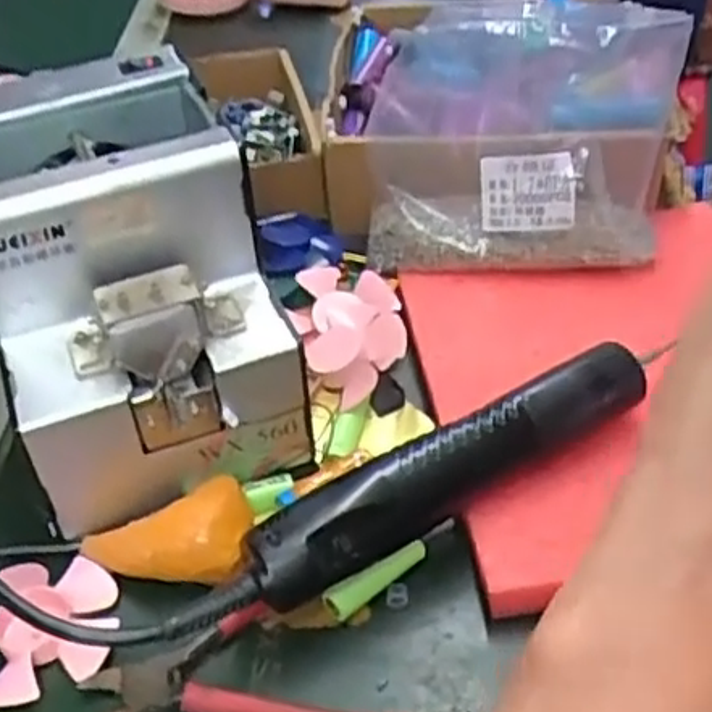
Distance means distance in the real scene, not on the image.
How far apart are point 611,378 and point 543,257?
0.391ft

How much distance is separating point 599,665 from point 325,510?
15.4cm

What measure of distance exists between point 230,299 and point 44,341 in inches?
3.33

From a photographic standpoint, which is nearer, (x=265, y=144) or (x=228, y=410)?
(x=228, y=410)

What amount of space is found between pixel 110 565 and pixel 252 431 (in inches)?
3.41

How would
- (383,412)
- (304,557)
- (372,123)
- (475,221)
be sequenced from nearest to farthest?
(304,557), (383,412), (475,221), (372,123)

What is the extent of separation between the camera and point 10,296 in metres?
0.407

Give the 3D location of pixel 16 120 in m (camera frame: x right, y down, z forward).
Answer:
(-0.160, -0.111, 0.445)

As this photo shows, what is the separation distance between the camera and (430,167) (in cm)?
56.0

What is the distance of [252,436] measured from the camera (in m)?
0.433

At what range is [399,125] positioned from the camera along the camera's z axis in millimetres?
616

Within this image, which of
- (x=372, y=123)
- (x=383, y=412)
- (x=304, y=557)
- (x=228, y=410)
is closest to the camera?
(x=304, y=557)

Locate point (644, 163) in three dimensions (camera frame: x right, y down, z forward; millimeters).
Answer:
(167, -111, 562)

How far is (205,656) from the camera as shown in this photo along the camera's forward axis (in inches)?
15.21

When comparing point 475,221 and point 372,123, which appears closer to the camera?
point 475,221

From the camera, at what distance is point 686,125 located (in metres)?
0.550

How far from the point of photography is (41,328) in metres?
0.421

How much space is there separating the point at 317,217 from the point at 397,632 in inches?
12.03

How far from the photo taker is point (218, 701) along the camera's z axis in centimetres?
36.3

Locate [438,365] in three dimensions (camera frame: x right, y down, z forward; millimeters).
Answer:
(42, 5, 491)

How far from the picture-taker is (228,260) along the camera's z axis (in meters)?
0.441

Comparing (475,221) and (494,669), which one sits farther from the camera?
(475,221)

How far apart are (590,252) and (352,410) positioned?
0.161 meters
